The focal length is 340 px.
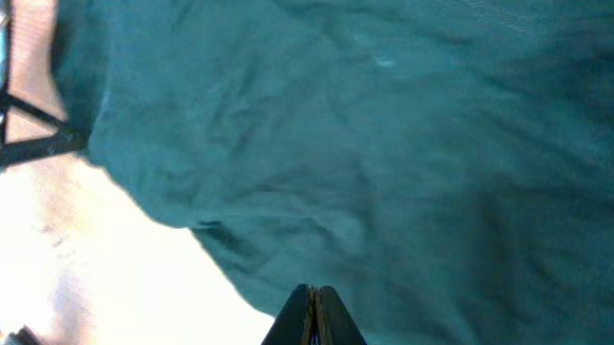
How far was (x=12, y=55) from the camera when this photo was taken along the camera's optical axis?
442 millimetres

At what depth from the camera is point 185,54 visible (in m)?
0.29

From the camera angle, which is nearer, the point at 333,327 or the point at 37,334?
the point at 333,327

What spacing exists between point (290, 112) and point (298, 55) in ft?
0.13

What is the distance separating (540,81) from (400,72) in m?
0.07

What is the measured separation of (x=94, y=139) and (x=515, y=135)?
0.38 meters

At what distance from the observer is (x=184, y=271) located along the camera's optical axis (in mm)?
324

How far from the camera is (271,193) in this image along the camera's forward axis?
0.25m

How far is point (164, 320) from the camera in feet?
1.15

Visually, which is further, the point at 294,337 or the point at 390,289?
the point at 390,289

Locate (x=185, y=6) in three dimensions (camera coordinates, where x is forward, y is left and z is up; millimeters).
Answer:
(282, 99, 135)

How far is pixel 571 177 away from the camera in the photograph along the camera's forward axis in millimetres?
164

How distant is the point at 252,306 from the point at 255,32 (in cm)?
21.5

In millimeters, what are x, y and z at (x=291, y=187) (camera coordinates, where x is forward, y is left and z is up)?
(246, 11, -11)

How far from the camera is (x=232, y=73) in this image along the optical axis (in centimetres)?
26.5

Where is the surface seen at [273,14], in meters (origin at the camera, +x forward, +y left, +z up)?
(0.240, 0.023, 0.110)

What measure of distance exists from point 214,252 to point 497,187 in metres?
0.22

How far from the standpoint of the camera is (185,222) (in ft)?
0.99

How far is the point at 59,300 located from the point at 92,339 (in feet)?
0.26

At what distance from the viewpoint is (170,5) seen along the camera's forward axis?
29.0 cm

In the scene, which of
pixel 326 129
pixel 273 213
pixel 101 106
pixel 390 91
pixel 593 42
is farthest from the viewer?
pixel 101 106

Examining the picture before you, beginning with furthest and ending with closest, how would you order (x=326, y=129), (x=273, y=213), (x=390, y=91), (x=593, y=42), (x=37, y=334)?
(x=37, y=334)
(x=273, y=213)
(x=326, y=129)
(x=390, y=91)
(x=593, y=42)

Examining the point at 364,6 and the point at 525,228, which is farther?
the point at 364,6
